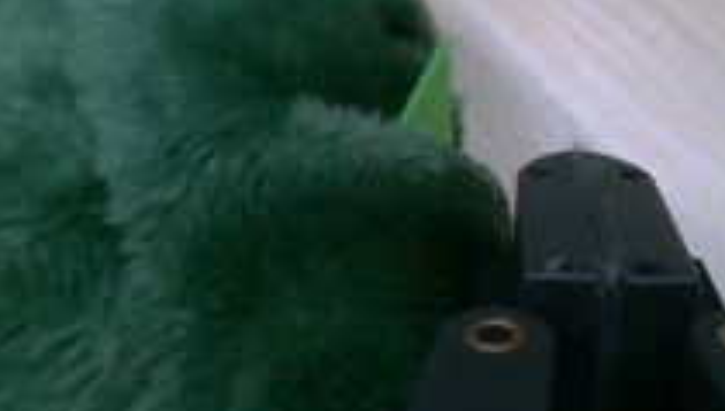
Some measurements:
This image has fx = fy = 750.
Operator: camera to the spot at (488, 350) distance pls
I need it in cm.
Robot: It's roughly 6.7 cm from the lens.
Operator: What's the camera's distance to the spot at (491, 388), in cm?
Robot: The depth is 6.2 cm.
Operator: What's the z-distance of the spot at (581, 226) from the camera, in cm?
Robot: The spot at (581, 226) sits about 8.1 cm away.
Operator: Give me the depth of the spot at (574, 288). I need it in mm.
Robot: Looks like 72 mm.
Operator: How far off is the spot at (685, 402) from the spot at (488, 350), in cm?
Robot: Straight line: 2.0 cm.
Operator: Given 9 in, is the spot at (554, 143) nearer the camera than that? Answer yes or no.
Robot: yes
